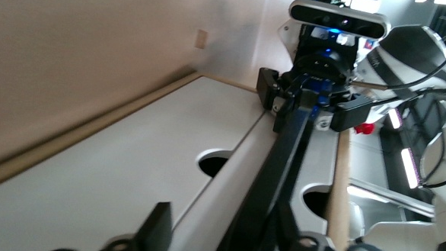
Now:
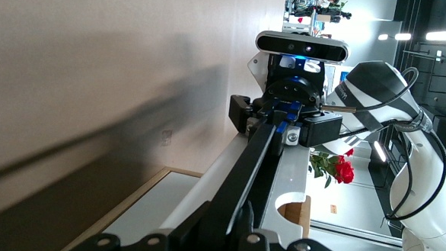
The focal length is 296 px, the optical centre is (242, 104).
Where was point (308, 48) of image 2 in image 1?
moved
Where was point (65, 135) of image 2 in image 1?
out of view
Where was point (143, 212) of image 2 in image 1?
[174, 104]
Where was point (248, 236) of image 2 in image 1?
on the gripper
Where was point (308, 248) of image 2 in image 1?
on the gripper
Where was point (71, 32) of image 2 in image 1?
out of view
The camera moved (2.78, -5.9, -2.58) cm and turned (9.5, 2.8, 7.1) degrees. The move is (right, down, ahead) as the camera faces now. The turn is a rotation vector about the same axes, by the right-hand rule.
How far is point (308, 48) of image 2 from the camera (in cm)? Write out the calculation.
In image 1: it moved, so can't triangulate
Depth ≈ 33.4 cm
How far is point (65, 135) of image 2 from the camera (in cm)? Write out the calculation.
In image 1: out of view, so can't triangulate
Depth ≈ 23.8 cm
